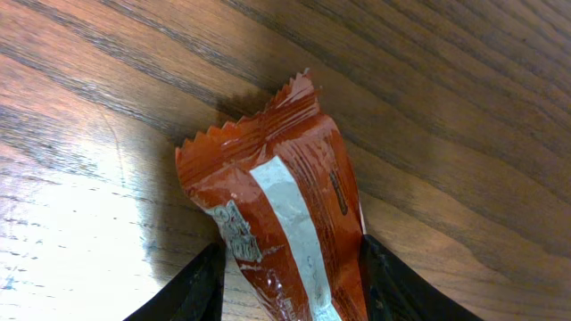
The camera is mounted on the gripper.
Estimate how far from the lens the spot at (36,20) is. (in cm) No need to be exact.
8

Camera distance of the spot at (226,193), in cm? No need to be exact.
8

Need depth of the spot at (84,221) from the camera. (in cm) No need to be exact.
9

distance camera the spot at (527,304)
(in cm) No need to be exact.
15

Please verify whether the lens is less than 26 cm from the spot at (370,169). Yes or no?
Yes.

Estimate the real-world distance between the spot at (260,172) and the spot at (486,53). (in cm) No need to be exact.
11

